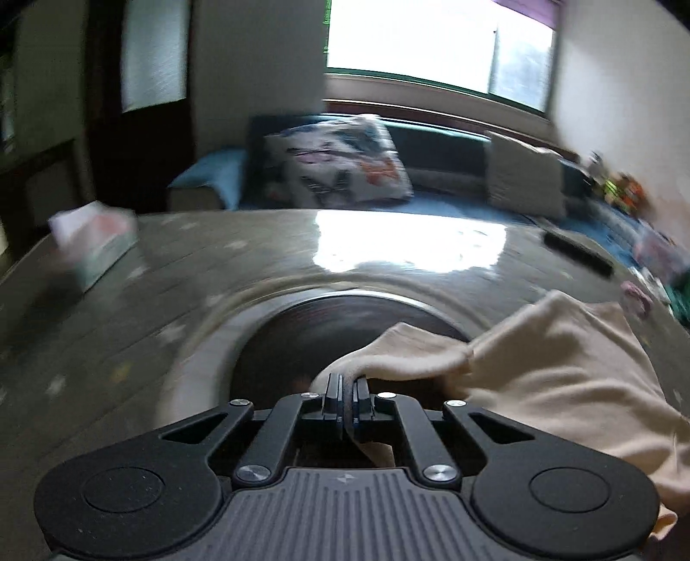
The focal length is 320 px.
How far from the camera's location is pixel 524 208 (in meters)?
1.623

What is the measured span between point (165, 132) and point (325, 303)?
2.024m

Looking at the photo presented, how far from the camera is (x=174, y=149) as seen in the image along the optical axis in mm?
1649

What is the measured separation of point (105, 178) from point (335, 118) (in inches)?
63.65

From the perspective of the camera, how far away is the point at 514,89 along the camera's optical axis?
203.5cm

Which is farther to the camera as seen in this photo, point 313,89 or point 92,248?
point 313,89

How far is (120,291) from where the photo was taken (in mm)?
291

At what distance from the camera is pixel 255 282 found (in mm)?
325

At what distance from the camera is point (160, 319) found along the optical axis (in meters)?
0.266

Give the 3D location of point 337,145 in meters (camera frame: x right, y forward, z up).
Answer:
(-0.044, 1.348, 0.720)

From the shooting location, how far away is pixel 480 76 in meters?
1.983

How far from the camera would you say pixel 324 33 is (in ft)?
4.138

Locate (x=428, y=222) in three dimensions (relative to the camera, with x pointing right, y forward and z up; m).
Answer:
(0.130, 0.489, 0.128)

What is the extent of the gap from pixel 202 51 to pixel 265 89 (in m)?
0.466

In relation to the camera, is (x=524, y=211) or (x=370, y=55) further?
(x=370, y=55)

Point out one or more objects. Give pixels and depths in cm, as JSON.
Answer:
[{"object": "grey quilted table", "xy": [130, 311], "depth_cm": 26.9}, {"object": "cream garment", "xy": [556, 367], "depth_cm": 23.0}, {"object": "tissue box", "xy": [97, 242], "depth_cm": 28.5}, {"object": "round dark inset", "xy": [311, 328], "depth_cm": 27.9}]

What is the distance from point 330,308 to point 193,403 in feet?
0.501

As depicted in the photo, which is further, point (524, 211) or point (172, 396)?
point (524, 211)
